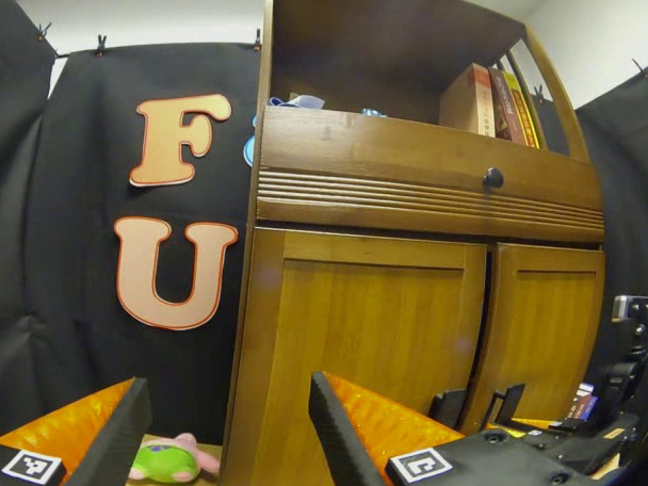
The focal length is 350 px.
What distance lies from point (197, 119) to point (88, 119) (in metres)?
0.334

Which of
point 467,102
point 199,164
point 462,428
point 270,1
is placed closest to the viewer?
point 462,428

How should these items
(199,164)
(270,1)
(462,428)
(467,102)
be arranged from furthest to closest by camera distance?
(199,164) → (467,102) → (270,1) → (462,428)

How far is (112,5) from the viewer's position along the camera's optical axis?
103.6cm

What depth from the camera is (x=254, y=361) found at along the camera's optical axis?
319 mm

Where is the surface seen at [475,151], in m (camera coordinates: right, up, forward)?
(0.202, 0.124, 0.395)

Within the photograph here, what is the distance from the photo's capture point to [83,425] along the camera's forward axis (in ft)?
0.261

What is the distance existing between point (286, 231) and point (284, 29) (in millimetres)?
639

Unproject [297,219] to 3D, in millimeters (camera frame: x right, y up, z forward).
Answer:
(-26, 27, 342)

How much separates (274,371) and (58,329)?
28.27 inches

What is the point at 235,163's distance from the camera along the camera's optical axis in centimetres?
82.6

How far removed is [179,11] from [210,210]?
3.878 feet

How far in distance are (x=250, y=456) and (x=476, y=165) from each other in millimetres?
466

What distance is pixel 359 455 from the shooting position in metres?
0.086

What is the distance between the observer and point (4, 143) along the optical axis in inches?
21.27

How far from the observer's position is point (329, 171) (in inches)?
14.02

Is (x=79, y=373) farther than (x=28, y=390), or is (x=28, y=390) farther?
(x=79, y=373)

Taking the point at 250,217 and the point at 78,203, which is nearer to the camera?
the point at 250,217

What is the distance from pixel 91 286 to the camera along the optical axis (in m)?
0.720

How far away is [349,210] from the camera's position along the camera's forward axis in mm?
353

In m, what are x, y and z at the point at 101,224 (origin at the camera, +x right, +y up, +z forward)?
(-0.563, 0.050, 0.736)

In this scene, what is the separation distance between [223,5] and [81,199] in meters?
1.203
